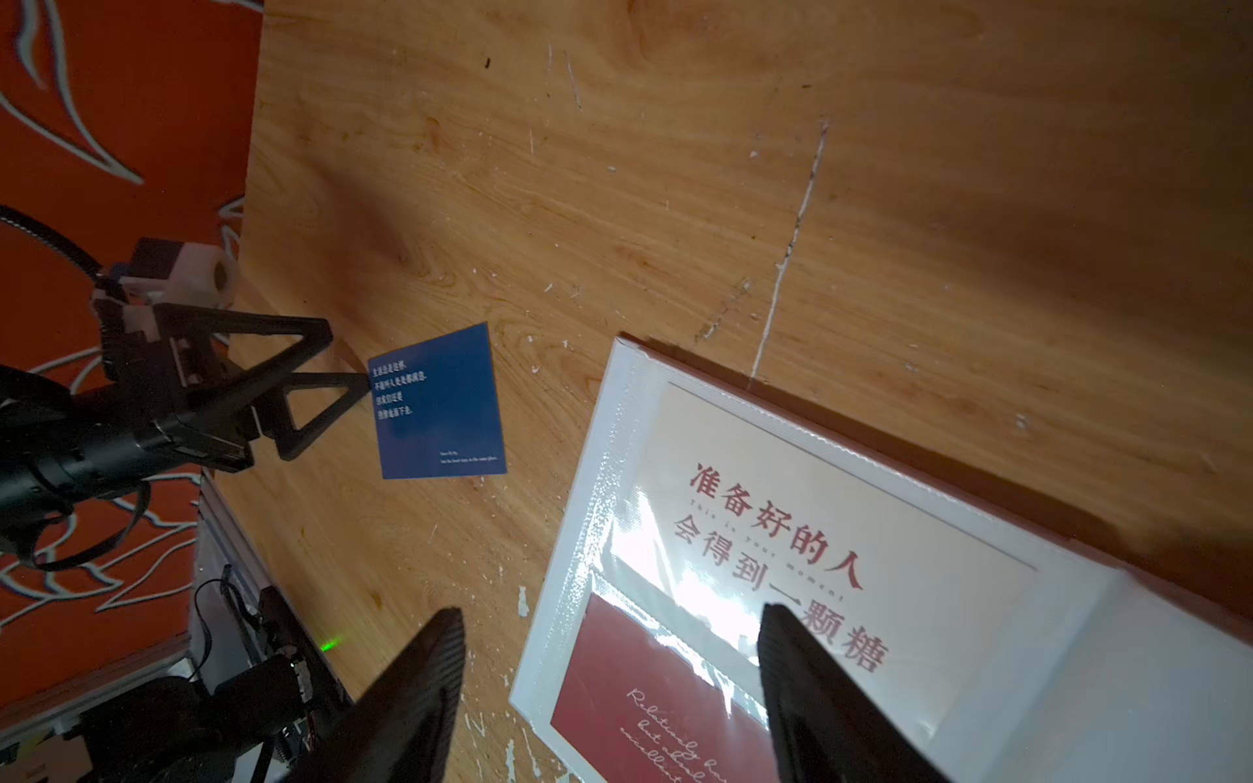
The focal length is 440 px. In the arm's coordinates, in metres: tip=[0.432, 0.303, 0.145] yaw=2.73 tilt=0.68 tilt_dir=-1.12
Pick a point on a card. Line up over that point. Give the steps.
Card: pixel (437, 409)
Going straight down, the gripper lands at: (756, 497)
Gap right in the picture ≈ -0.235 m
Gap up in the picture ≈ 0.023 m
Picture right, in the arm's axes = (cos(yaw), sin(yaw)) = (cos(2.73), sin(2.73)) = (-0.916, 0.400)
Picture up, in the arm's axes = (-sin(yaw), cos(yaw)) = (-0.400, -0.916)
Move = gap right * picture right + gap up * picture up = -0.235 * (-0.916, 0.400) + 0.023 * (-0.400, -0.916) = (0.206, -0.115) m
Goal = tip + move = (0.432, 0.303) + (0.206, -0.115) = (0.638, 0.188) m
Length of the move = sqrt(0.206^2 + (-0.115)^2) = 0.236 m
Already lined up (within 0.02 m)? 0.236 >= 0.02, so no
